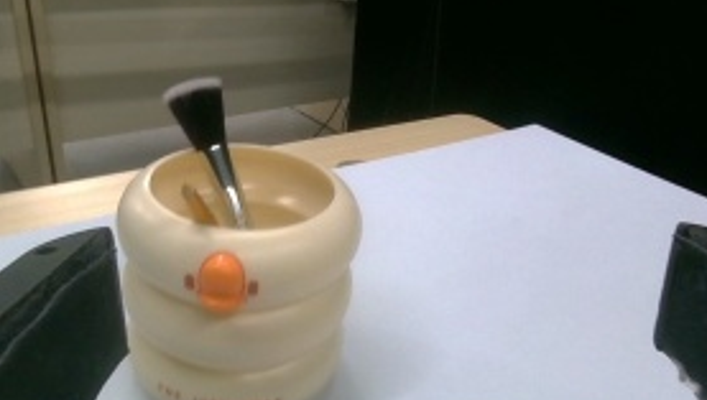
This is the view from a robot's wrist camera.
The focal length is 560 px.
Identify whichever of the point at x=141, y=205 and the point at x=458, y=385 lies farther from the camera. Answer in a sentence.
As for the point at x=141, y=205 and the point at x=458, y=385, the farther away is the point at x=458, y=385.
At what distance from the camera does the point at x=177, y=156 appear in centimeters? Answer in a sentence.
The point at x=177, y=156 lies at roughly 24.6 cm from the camera.
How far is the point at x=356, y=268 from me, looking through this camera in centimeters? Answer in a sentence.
The depth of the point at x=356, y=268 is 36.0 cm.
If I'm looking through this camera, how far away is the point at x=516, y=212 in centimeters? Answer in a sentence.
Measured from the camera, the point at x=516, y=212 is 46.0 cm away.
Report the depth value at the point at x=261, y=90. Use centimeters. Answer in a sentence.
From where the picture was taken, the point at x=261, y=90 is about 176.9 cm away.
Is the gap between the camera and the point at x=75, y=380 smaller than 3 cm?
No.
